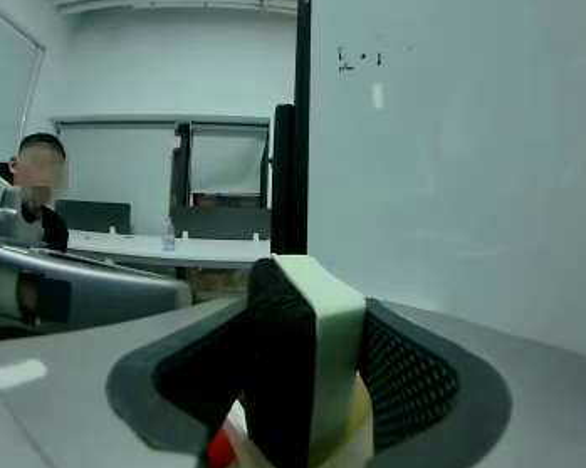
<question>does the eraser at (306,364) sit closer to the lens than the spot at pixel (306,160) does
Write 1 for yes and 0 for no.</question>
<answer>1</answer>
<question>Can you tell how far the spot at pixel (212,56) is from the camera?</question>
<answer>It's 183.3 cm away.</answer>
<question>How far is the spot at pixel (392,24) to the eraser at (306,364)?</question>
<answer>20.3 cm or so.</answer>
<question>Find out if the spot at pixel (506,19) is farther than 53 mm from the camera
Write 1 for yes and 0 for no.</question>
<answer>1</answer>
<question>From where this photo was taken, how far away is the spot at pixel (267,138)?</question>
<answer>Around 212.5 cm.</answer>
